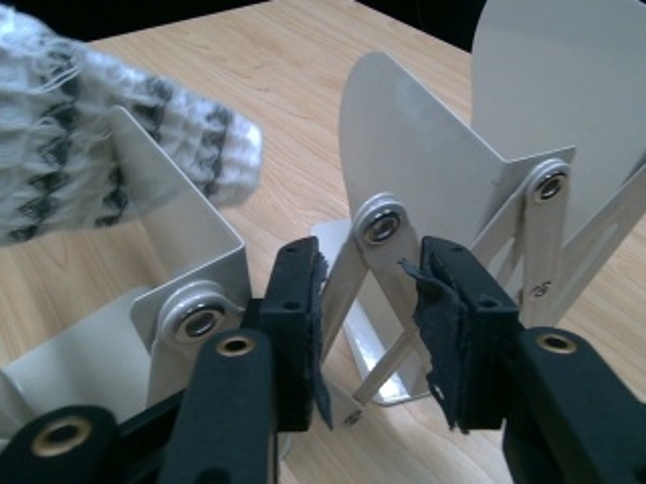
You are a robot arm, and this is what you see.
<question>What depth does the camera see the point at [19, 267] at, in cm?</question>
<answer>27.6</answer>
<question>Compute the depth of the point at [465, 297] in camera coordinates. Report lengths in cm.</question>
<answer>7.5</answer>
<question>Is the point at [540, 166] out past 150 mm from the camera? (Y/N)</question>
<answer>N.</answer>
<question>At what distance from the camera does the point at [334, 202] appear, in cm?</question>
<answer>32.7</answer>
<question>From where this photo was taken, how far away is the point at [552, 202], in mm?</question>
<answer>103</answer>
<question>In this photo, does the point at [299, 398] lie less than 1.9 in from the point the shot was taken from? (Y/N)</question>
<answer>N.</answer>
